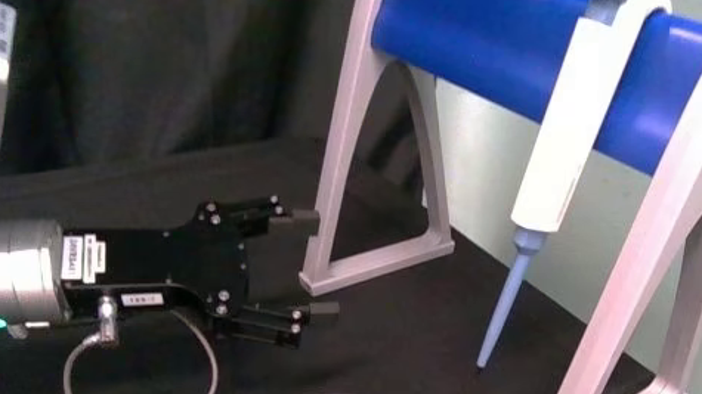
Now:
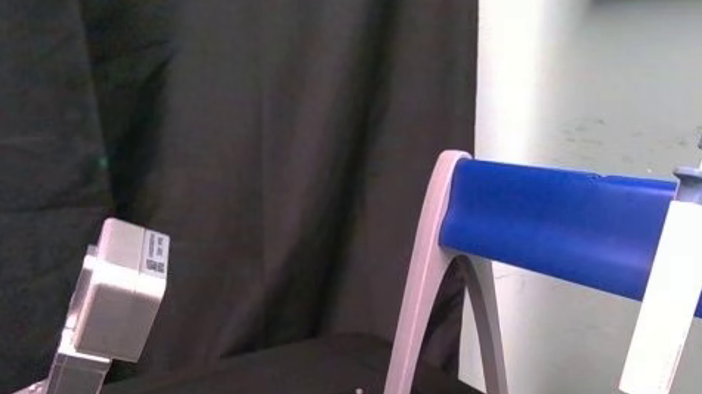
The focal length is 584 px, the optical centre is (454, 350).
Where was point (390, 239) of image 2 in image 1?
hidden
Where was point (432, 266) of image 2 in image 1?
[364, 69]
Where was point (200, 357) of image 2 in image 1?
[146, 152]
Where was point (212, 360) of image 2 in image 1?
[159, 156]
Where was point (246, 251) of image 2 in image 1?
[188, 34]
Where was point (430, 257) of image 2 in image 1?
[362, 59]
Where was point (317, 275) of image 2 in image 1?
[269, 69]
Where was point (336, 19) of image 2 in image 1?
out of view
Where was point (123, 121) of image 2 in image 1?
out of view
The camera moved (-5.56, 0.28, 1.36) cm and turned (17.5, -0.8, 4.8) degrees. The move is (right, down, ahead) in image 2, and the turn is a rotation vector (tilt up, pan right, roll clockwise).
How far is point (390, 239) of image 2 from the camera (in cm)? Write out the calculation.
Same point in image 1: hidden, so can't triangulate
Estimated depth: about 83.9 cm
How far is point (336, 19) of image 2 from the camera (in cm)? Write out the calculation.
Same point in image 1: out of view, so can't triangulate
Estimated depth: about 67.9 cm
